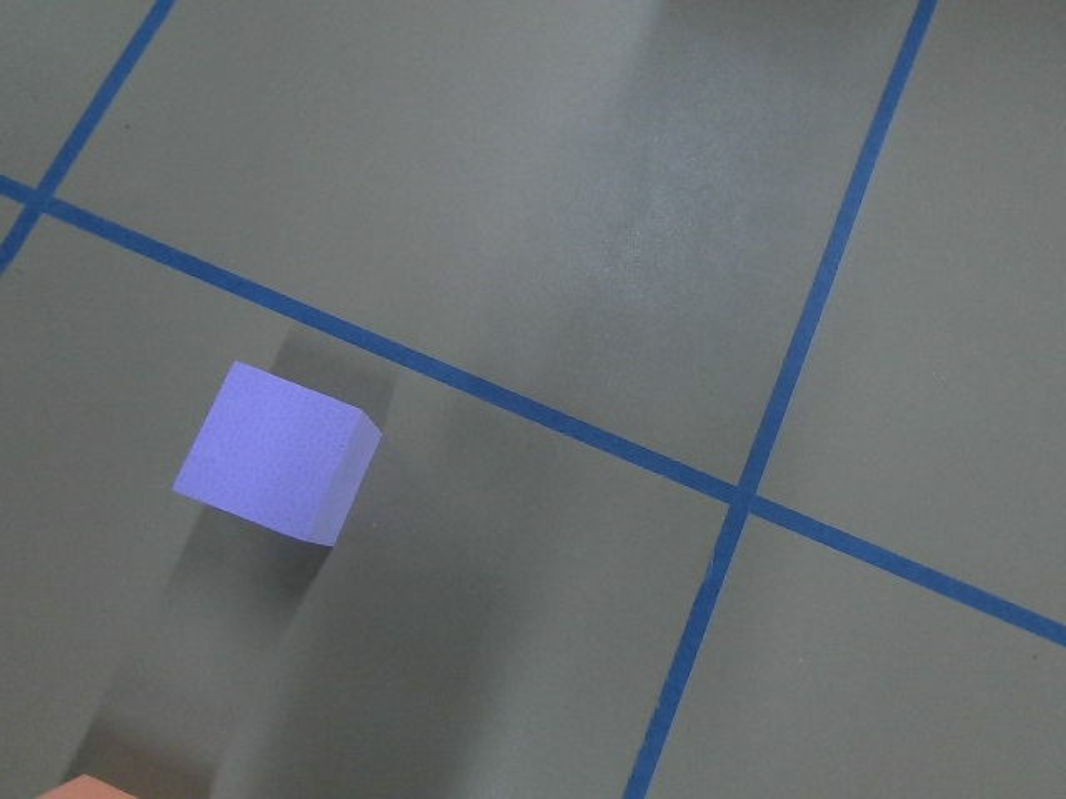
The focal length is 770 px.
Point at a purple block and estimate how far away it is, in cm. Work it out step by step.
Pixel: (278, 456)
Edges: (203, 424), (359, 487)
Size in the image = √((359 − 203)² + (487 − 424)²) = 168 px
Actual size ≈ 7.7 cm
Depth = focal length × actual size ÷ size in the image = 770 × 7.7 ÷ 168 = 35.3 cm
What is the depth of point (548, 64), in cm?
44.0
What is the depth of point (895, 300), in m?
0.420
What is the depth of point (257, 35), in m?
0.435
